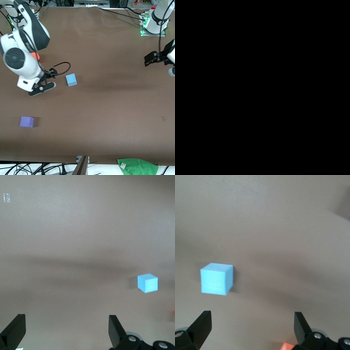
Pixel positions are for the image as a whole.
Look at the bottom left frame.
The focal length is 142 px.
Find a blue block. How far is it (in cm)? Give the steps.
Location: (148, 283)
Edges: (147, 273), (147, 293)
Size in the image = 293 - 273 = 20 px
Actual size: about 8.8 cm
Distance from the camera = focal length * actual size / size in the image = 142 * 8.8 / 20 = 62.5 cm
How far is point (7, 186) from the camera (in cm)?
49.0
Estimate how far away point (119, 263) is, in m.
0.619
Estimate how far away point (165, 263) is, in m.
0.650
